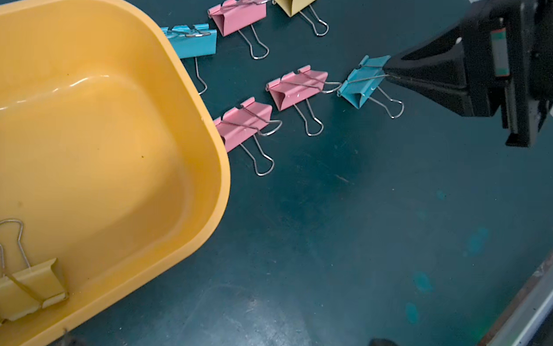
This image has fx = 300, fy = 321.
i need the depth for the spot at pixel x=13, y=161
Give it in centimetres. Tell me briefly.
17.6 cm, roughly.
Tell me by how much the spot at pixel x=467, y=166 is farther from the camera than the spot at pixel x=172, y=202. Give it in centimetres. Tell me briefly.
Around 14.0 cm, I think.
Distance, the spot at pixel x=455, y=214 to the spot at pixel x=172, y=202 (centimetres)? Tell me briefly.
27.6 cm or so.
